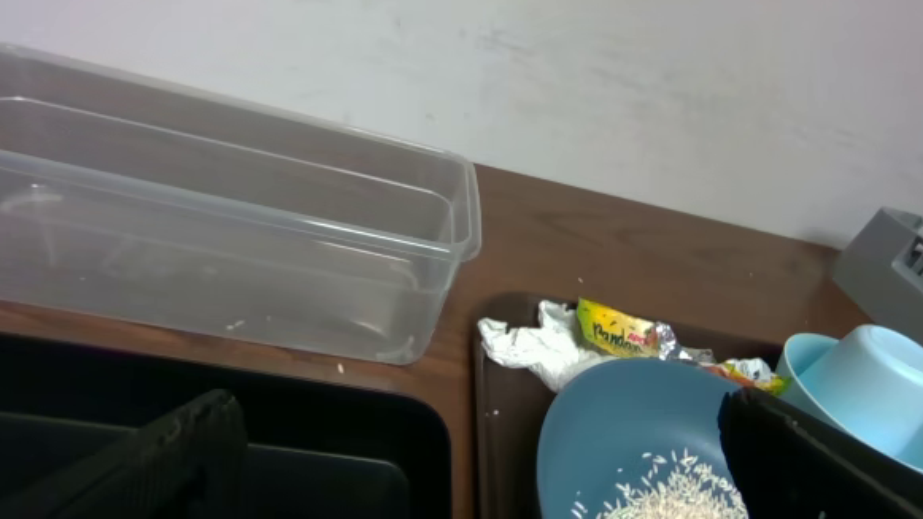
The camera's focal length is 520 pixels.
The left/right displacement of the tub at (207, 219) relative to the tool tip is one hundred thirty-one millimetres to the left.
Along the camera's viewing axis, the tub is two hundred forty-seven millimetres out.
